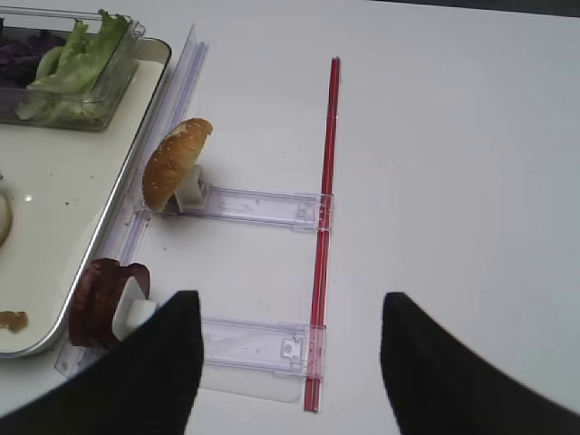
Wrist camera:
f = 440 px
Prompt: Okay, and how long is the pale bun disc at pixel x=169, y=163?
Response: 81 mm

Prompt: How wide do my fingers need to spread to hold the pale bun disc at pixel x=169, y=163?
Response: 32 mm

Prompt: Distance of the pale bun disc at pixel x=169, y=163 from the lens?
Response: 340 mm

